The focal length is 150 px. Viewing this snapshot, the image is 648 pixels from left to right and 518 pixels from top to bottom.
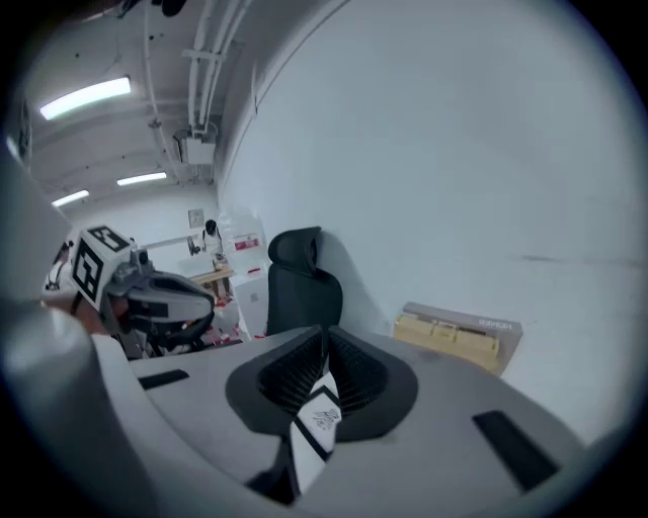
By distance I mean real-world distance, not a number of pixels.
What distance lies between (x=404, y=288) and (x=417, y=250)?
109 mm

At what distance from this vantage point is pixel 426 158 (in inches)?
10.35

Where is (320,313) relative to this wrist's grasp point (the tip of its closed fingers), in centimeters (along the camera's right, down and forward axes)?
(-0.9, 13.9, 37.1)

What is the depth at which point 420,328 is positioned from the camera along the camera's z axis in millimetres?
280

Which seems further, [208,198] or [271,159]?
[208,198]

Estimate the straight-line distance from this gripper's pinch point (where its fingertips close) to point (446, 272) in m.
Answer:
0.327

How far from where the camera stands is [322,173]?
51.5 cm

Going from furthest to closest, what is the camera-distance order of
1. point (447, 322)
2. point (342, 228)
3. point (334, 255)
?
1. point (334, 255)
2. point (342, 228)
3. point (447, 322)

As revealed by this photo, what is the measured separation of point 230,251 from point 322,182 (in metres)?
0.898

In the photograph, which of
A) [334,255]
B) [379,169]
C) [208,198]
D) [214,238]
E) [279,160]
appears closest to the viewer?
[379,169]

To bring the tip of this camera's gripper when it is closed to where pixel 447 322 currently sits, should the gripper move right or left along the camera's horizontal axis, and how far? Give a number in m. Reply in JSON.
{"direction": "right", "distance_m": 0.276}

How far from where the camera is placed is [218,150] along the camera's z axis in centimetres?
251.7

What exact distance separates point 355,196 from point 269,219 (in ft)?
2.335

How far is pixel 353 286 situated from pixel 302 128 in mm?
676

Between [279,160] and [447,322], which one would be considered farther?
[279,160]

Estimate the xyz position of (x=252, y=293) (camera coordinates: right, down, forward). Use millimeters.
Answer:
(-548, 301, 1072)

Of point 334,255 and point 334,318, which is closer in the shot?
point 334,318

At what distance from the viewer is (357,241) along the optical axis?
463 mm

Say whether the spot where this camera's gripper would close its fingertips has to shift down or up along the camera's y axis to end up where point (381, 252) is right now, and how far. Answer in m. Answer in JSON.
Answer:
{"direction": "up", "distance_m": 0.058}

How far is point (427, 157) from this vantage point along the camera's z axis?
26.1 cm

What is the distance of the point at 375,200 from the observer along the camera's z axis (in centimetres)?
38.8

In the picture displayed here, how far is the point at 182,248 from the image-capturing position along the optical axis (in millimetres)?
3840

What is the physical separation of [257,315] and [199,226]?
4880 millimetres

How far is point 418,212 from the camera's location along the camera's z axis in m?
0.310

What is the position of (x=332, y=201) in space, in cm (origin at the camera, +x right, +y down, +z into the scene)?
(2.5, -18.0, 51.0)

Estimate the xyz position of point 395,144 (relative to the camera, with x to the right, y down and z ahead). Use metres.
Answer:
(0.170, -0.267, 0.304)

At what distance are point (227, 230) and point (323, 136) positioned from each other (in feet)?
3.004
